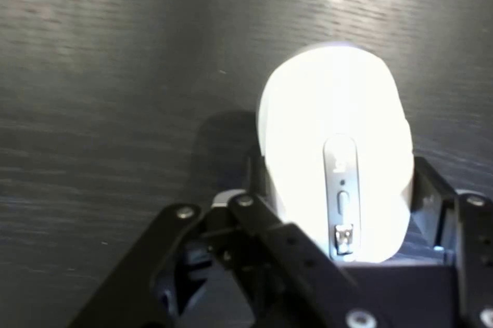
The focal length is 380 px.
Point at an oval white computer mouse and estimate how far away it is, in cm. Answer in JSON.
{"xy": [336, 148], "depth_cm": 15.6}
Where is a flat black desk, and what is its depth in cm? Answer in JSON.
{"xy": [89, 88], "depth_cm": 22.8}
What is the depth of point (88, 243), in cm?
23.5
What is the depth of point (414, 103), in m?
0.255
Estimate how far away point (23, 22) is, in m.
0.221
